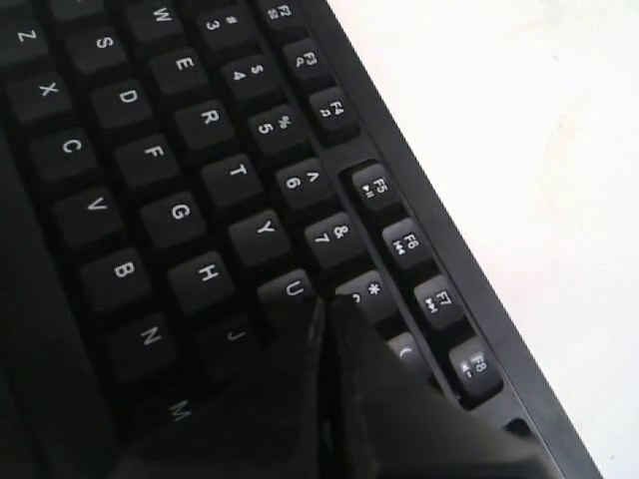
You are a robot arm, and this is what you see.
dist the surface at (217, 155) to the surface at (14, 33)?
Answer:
approximately 2.7 inches
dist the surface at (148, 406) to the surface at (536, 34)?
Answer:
approximately 8.2 inches
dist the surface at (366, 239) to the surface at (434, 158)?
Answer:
approximately 2.2 inches
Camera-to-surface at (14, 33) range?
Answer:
approximately 5.7 inches
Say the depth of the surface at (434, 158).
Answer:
approximately 7.3 inches
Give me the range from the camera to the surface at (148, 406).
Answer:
approximately 4.7 inches
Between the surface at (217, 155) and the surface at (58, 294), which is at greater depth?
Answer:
the surface at (217, 155)
